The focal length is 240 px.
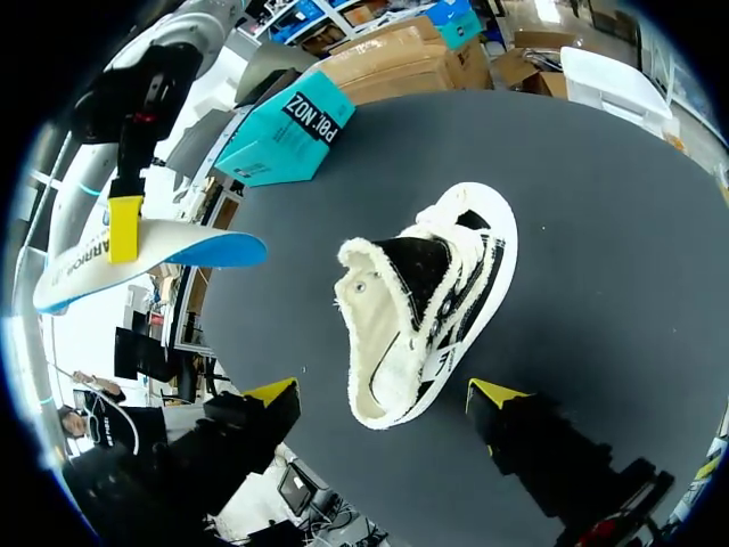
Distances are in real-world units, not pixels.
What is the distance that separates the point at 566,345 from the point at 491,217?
14.2cm

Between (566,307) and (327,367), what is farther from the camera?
(327,367)

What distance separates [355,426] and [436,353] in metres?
0.164

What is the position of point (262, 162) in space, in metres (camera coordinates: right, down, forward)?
(-0.244, -0.266, 0.402)

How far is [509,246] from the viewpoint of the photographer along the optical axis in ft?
0.636

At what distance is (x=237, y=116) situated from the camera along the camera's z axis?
6.501ft

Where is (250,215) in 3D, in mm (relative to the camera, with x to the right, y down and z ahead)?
(-351, -202, 557)

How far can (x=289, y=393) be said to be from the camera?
0.291 ft

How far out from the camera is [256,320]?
0.412 m

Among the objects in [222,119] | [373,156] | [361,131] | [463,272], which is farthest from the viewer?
[222,119]

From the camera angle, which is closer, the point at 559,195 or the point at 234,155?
the point at 559,195

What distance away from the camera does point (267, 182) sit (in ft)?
1.737

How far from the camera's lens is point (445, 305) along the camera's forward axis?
0.162 meters

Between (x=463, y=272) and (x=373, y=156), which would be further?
(x=373, y=156)

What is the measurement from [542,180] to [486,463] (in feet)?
1.049

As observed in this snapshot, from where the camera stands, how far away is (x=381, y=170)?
1.136 ft

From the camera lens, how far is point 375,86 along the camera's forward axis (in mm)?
615

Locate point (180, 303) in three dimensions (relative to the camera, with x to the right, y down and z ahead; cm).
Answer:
(-112.7, 7.4, 100.6)

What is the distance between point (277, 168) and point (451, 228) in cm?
41.2

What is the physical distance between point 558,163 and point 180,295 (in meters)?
1.575

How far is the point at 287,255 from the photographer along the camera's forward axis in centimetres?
40.8

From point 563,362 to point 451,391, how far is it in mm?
117

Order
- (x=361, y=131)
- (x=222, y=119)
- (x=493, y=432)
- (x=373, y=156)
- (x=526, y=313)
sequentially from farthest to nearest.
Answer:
(x=222, y=119)
(x=361, y=131)
(x=373, y=156)
(x=526, y=313)
(x=493, y=432)
